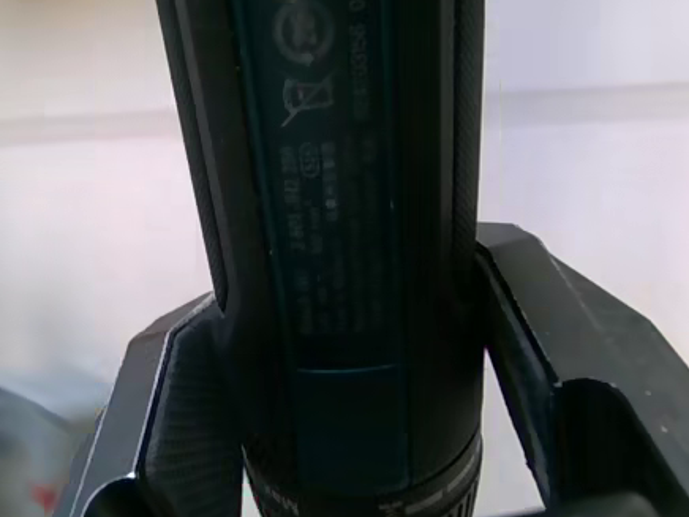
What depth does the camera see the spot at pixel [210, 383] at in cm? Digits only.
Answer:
7.9
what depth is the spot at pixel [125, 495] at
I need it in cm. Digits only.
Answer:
5.9
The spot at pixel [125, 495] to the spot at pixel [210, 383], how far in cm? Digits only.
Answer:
2.2
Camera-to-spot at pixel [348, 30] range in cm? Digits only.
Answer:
5.7
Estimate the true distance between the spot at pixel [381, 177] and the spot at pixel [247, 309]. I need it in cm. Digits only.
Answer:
2.3
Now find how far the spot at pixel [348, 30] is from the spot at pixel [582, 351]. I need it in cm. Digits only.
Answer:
3.9
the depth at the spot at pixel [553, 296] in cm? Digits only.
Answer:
6.8
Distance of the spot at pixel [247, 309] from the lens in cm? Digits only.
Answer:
7.2
